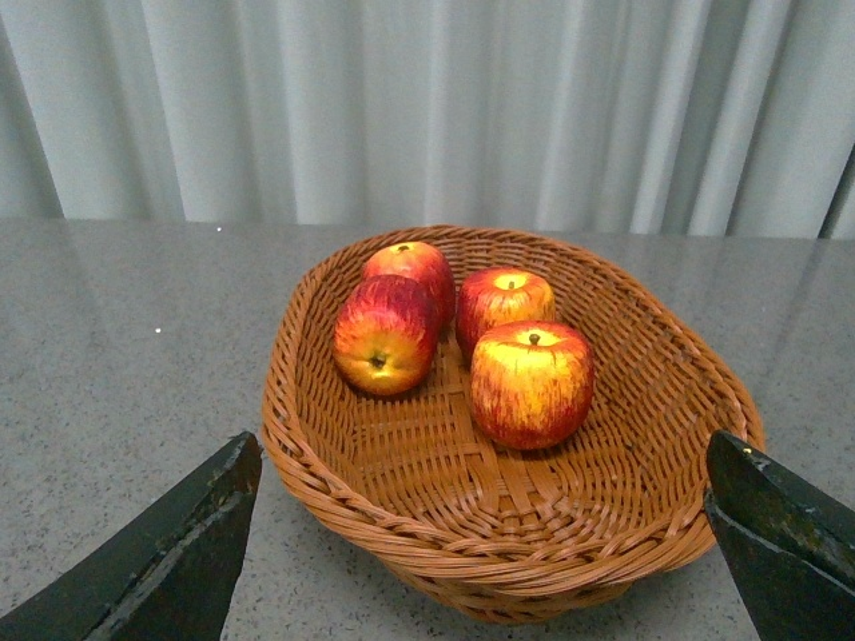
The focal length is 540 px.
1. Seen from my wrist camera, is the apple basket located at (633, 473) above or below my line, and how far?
13.6 cm down
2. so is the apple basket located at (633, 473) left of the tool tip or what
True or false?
false
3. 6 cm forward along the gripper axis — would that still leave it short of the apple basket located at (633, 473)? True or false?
true
